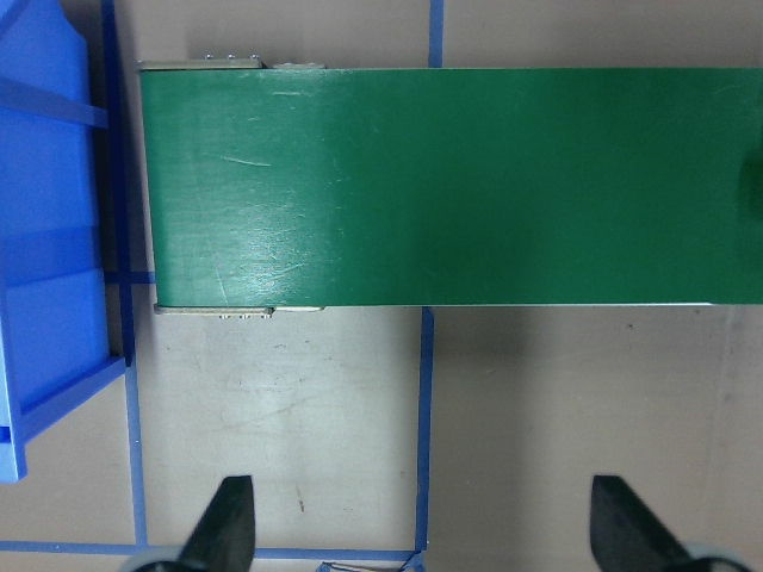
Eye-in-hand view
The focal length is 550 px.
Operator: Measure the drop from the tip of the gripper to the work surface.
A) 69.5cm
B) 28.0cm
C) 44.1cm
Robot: B
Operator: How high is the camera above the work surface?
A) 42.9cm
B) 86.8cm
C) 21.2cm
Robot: A
